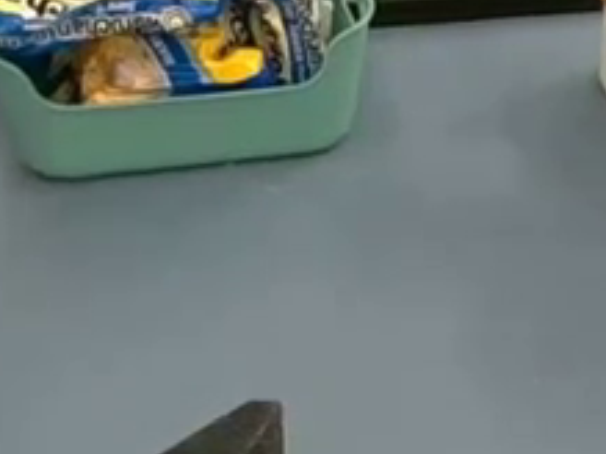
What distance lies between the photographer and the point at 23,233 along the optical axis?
471 mm

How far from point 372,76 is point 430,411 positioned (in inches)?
11.24

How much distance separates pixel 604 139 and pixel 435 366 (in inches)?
8.65

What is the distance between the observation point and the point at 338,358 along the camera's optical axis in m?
0.393

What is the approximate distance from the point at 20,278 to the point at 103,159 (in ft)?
0.253

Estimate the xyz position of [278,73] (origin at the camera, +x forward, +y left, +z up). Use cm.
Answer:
(48.4, 1.1, 7.9)

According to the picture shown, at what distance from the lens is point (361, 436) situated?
35.9 centimetres

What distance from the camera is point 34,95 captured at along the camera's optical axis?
45.8cm

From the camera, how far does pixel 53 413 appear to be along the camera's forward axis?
376mm

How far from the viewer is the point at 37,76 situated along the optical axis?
49.6 cm

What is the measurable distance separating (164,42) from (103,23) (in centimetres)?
3.3

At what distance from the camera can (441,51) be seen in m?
0.623

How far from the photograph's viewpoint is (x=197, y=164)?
51.2 cm

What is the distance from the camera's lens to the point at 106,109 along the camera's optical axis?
1.525ft

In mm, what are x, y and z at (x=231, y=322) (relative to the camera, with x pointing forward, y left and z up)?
(414, 31, -43)

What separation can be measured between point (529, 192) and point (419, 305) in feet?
0.369

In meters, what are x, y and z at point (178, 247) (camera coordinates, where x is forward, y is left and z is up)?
(0.458, 0.059, -0.011)
